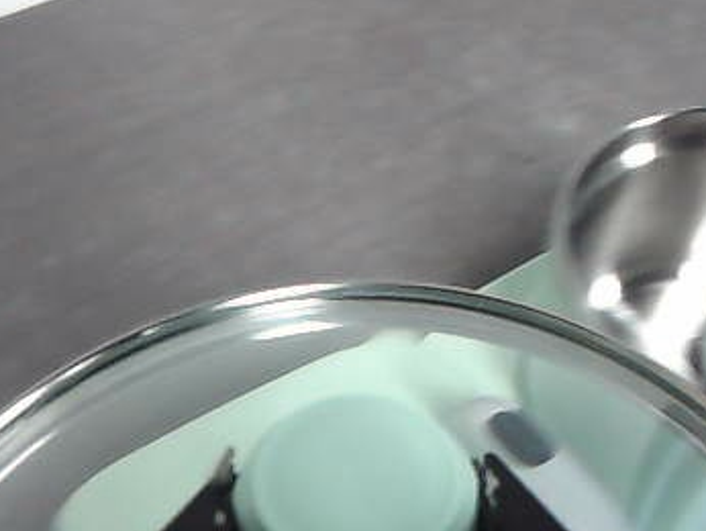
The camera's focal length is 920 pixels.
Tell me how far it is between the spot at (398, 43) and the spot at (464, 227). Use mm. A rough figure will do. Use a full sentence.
The spot at (398, 43) and the spot at (464, 227) sit about 157 millimeters from each other.
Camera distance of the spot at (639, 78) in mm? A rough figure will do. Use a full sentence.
The camera sees the spot at (639, 78) at a depth of 584 millimeters.
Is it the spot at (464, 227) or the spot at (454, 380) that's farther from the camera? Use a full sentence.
Between the spot at (454, 380) and the spot at (464, 227), the one that lies farther from the camera is the spot at (464, 227).
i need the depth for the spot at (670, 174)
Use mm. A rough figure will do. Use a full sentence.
The picture puts the spot at (670, 174) at a depth of 363 millimeters.
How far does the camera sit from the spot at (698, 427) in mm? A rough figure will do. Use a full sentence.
In this image, the depth of the spot at (698, 427) is roughly 169 millimeters.
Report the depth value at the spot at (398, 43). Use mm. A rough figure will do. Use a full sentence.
The spot at (398, 43) lies at roughly 600 millimeters from the camera.
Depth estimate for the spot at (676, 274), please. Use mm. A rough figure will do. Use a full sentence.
The camera is separated from the spot at (676, 274) by 393 millimeters.
